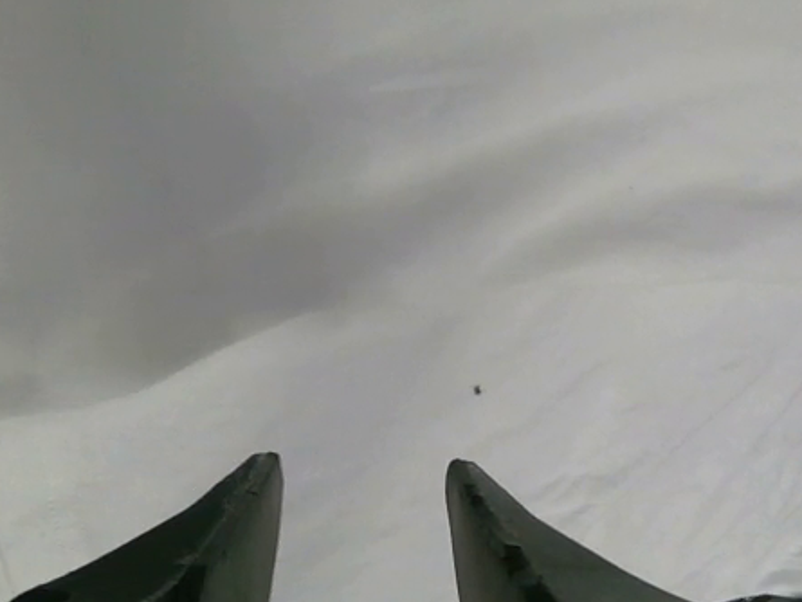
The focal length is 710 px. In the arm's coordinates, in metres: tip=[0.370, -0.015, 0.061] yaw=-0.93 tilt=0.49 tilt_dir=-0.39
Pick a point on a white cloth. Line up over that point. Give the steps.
White cloth: at (195, 204)
Going straight down, the gripper lands at: (291, 360)
Error right in the image ≈ -0.020 m
Error up in the image ≈ 0.046 m
Image right, in the arm's axes = (cos(yaw), sin(yaw)) = (cos(-0.93), sin(-0.93)) = (0.598, -0.802)
Image up, in the arm's axes = (-sin(yaw), cos(yaw)) = (0.802, 0.598)
Move = error right × image right + error up × image up = -0.020 × (0.598, -0.802) + 0.046 × (0.802, 0.598) = (0.025, 0.044) m
Goal = tip + move = (0.370, -0.015) + (0.025, 0.044) = (0.395, 0.029) m
Length of the move = √(0.025² + 0.044²) = 0.051 m
Lined up already (within 0.02 m)? 0.051 ≥ 0.02, so no
